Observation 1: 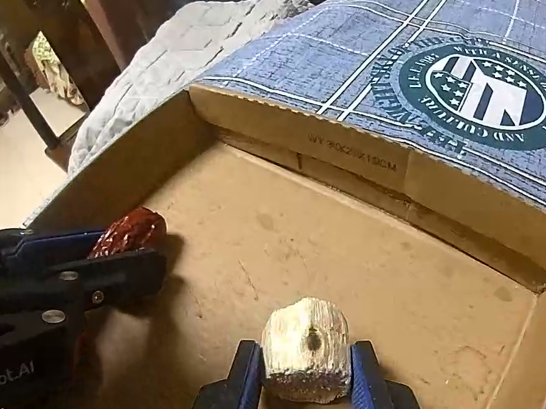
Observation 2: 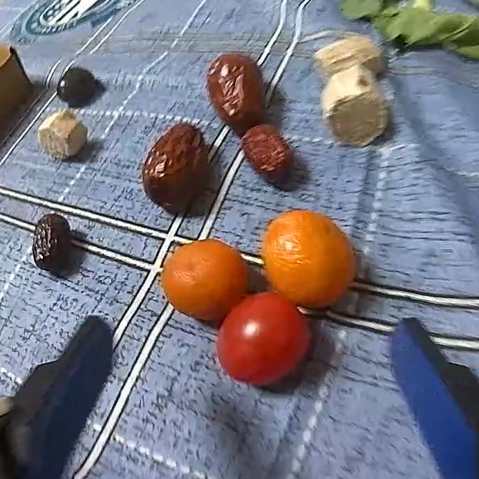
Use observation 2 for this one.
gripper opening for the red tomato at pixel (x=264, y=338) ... 0.028 metres
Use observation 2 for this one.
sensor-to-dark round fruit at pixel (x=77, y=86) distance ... 0.245 metres
